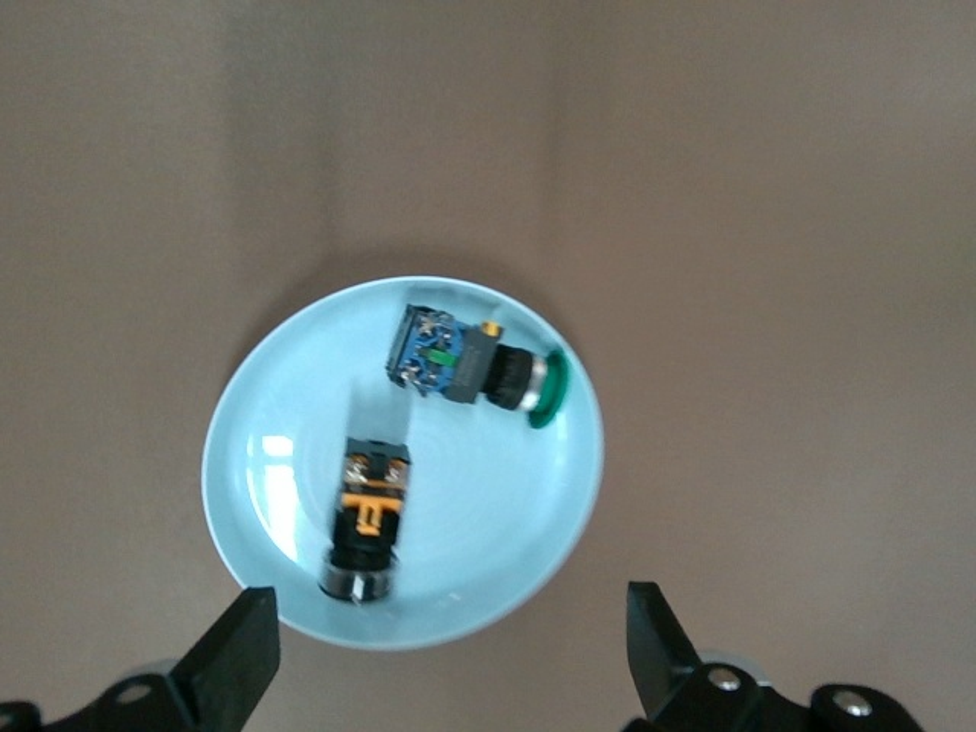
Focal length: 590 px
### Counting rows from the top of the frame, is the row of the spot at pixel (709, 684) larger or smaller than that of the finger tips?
Larger.

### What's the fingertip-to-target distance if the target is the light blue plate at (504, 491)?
Approximately 145 millimeters.

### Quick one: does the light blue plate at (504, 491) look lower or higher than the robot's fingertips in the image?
Higher.

